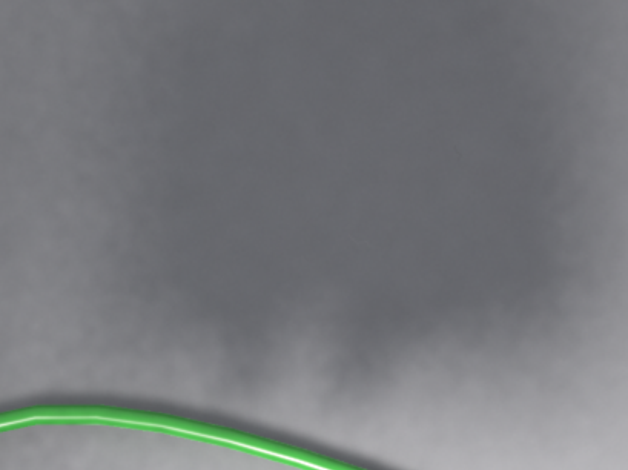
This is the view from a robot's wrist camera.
how far between the spot at (263, 318) and the spot at (99, 369)
Report lengths in mm.
51
how far between the spot at (138, 278) and the spot at (527, 123)
Report lengths in mm.
131
how far between the spot at (8, 163) and the spot at (157, 354)
Report lengths in mm.
78
